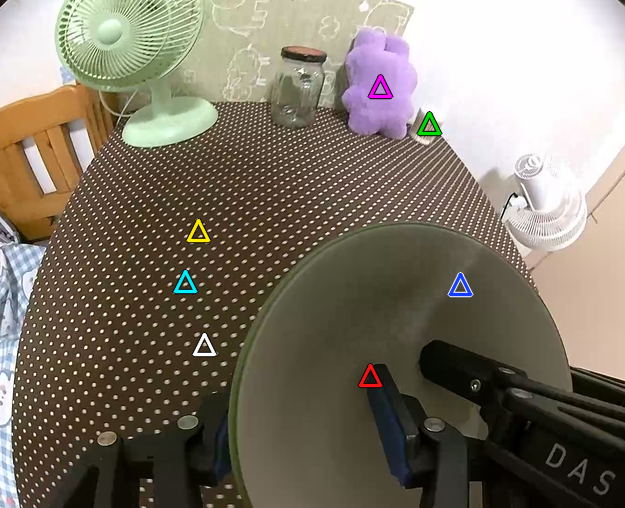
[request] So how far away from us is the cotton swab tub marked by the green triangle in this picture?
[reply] 49.5 centimetres.
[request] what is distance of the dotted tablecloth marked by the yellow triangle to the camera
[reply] 29.0 centimetres.
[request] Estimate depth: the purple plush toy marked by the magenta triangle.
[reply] 42.8 centimetres.
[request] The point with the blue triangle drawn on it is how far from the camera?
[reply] 10.6 centimetres.
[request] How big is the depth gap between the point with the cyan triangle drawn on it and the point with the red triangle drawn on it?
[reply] 14.6 centimetres.
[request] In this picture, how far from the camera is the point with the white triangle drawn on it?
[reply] 22.0 centimetres.
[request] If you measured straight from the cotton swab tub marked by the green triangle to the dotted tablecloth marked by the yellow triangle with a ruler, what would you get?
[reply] 47.4 centimetres.
